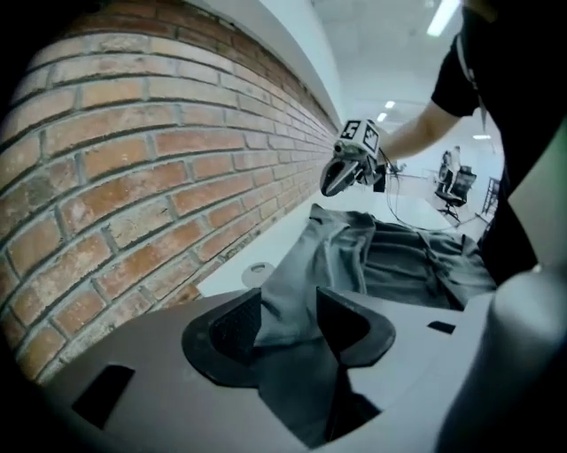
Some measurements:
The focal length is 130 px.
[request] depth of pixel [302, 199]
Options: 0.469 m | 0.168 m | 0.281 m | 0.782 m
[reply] 0.782 m
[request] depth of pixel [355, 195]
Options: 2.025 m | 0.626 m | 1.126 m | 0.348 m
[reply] 0.626 m
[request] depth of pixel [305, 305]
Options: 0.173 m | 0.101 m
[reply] 0.173 m
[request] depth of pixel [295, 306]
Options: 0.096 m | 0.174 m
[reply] 0.174 m
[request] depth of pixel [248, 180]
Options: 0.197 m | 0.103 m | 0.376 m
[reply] 0.376 m
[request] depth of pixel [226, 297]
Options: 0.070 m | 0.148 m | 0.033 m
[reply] 0.070 m
